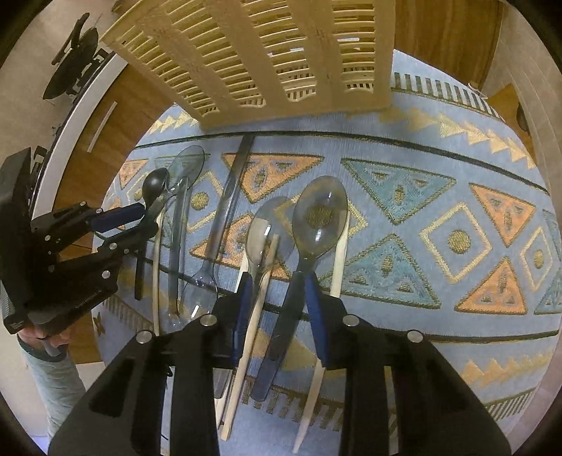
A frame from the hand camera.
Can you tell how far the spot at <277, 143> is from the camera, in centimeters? 16.4cm
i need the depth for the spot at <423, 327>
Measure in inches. 4.2in
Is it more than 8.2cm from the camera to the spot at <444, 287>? yes
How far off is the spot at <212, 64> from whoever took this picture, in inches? 4.3in
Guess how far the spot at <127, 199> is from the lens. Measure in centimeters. 21.9cm
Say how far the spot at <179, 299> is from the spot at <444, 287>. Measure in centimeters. 20.3cm
